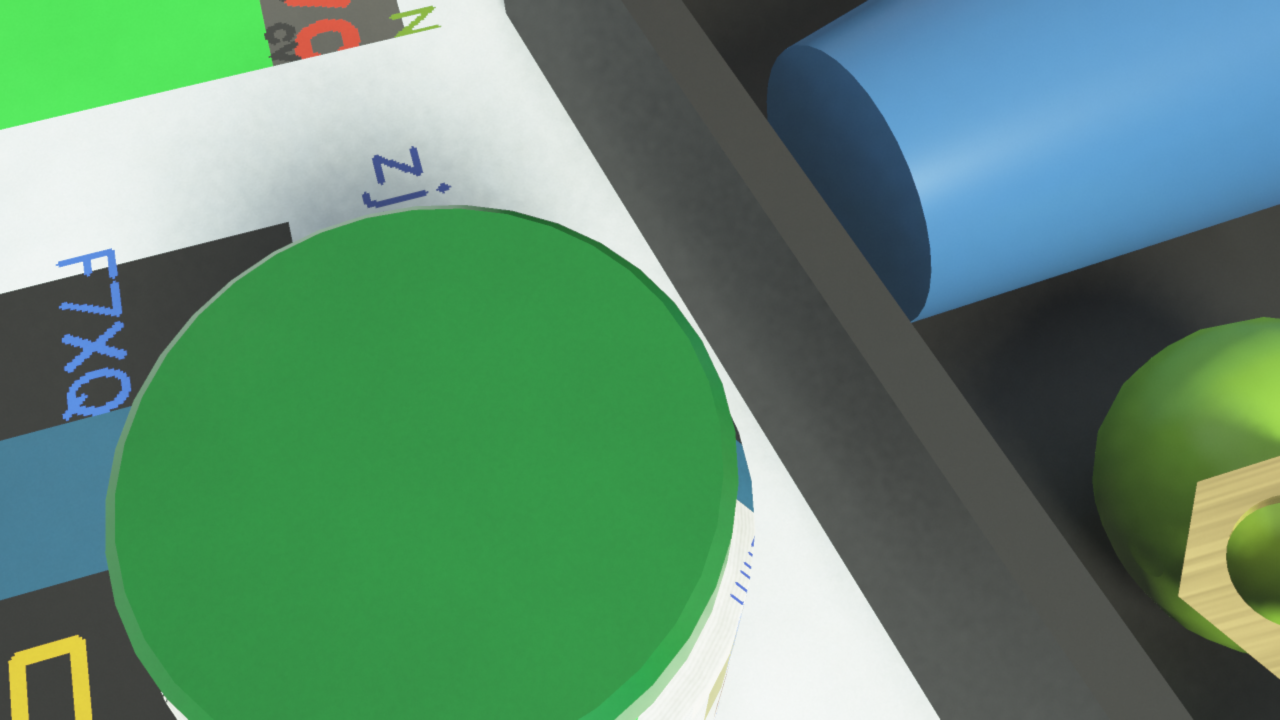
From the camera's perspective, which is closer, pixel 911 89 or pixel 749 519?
pixel 749 519

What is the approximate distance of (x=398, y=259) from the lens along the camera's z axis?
0.525ft

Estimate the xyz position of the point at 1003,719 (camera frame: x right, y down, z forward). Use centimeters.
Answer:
(6.5, 6.4, 21.0)

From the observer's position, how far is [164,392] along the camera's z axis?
0.151 meters

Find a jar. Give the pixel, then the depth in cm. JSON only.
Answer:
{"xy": [434, 486], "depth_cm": 14.5}

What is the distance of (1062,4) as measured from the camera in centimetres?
22.1

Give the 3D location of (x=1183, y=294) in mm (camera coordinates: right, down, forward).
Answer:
(132, -16, 286)

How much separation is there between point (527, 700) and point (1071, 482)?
171 millimetres

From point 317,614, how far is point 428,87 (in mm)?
212

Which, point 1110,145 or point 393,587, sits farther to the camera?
point 1110,145

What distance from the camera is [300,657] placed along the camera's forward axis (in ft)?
0.445

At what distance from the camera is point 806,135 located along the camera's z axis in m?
0.252

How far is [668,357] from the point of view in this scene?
0.502 ft

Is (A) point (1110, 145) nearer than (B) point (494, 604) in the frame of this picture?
No

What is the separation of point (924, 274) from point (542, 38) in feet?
0.429

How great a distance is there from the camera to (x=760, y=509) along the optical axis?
265 mm

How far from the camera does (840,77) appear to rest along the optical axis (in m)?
0.226
